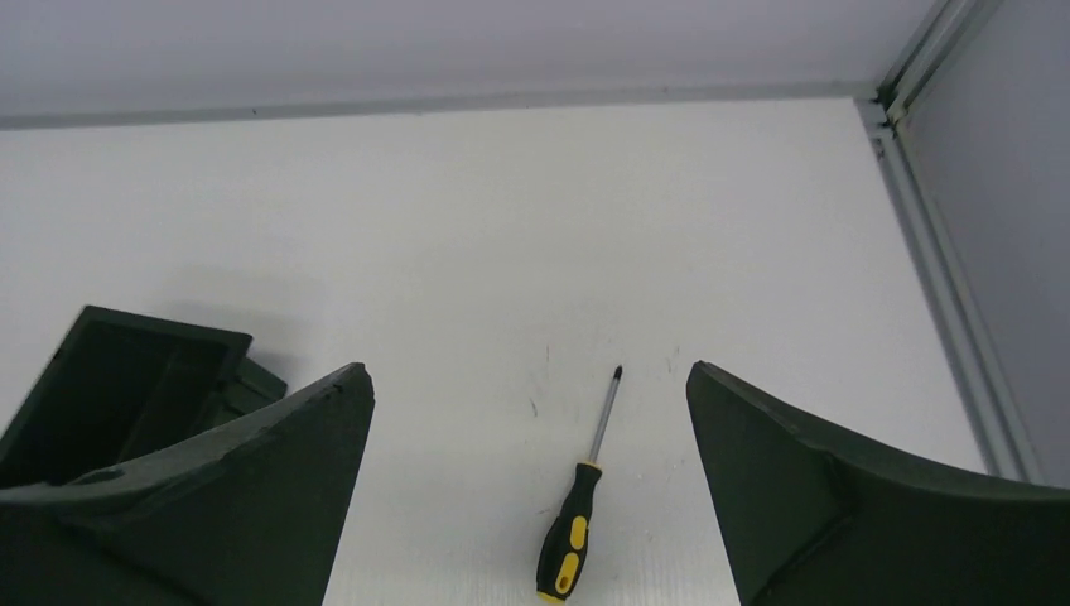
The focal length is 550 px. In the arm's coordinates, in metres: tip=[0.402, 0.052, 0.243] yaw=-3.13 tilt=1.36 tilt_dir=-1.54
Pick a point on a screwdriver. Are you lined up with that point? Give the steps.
Screwdriver: pixel (563, 556)
Spot straight below the gripper: (555, 497)
Offset right in the image: about 0.005 m
Offset up in the image: about -0.036 m
Image right, in the arm's axes = (cos(yaw), sin(yaw)) = (cos(-3.13), sin(-3.13)) = (-1.000, -0.012)
Image up, in the arm's axes = (-sin(yaw), cos(yaw)) = (0.012, -1.000)
Move = offset right * image right + offset up * image up = 0.005 * (-1.000, -0.012) + (-0.036) * (0.012, -1.000) = (-0.005, 0.036) m
New position = tip + move = (0.402, 0.052) + (-0.005, 0.036) = (0.397, 0.088) m
Length of the move = sqrt((-0.005)^2 + 0.036^2) = 0.036 m
Lined up (within 0.02 m)? 0.036 >= 0.02, so no
